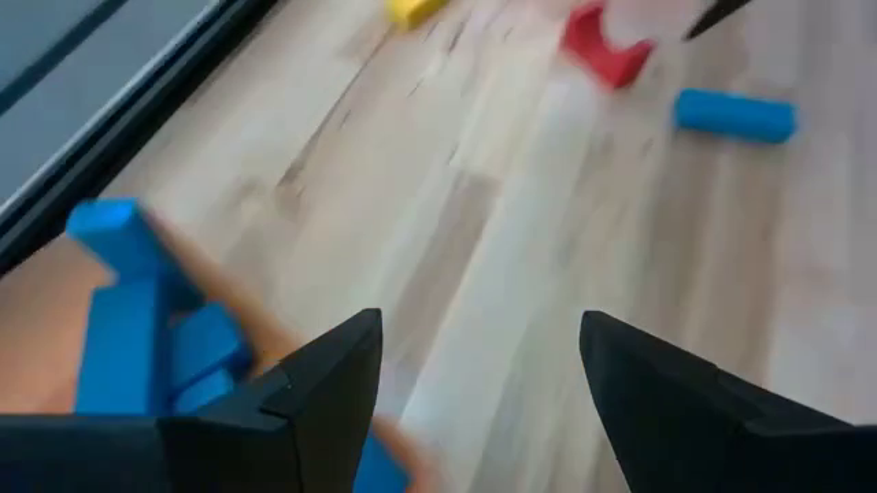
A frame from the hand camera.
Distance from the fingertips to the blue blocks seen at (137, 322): 6.6 in.
